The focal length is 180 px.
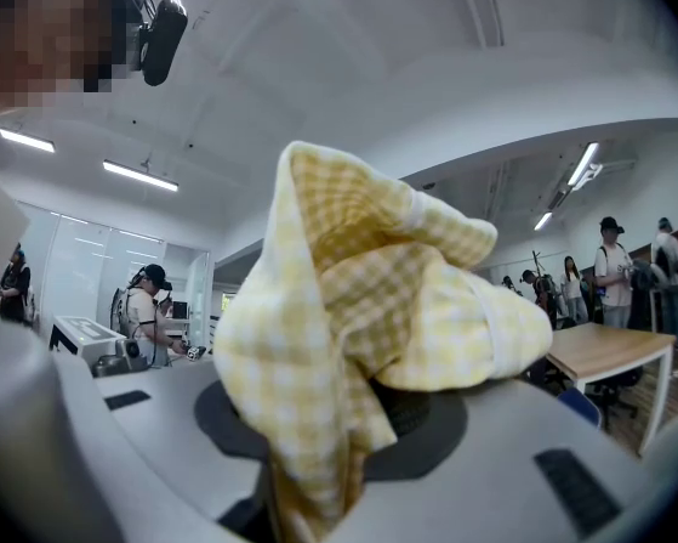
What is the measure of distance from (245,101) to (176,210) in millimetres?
2445

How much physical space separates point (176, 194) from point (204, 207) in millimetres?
618

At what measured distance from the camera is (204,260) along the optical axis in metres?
3.30

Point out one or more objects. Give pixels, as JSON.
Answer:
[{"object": "garment", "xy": [369, 299]}]

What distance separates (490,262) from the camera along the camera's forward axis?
419.3 centimetres

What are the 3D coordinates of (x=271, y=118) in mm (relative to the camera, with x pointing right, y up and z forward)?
(-941, 2074, 1943)

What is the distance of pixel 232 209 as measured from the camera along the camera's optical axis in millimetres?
3380

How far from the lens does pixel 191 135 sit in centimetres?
188.5

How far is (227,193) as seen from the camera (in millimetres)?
3267

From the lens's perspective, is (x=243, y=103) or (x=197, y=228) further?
(x=197, y=228)

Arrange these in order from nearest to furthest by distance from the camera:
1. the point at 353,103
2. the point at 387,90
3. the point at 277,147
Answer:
the point at 387,90 < the point at 353,103 < the point at 277,147

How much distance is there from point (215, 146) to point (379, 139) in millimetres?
2590

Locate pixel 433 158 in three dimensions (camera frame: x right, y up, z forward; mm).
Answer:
(692, 810, 1101)

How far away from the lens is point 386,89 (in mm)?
1391

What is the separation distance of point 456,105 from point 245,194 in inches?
135.36

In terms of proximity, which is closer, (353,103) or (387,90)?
(387,90)

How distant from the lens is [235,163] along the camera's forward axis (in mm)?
2625

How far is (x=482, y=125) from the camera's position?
0.87 meters
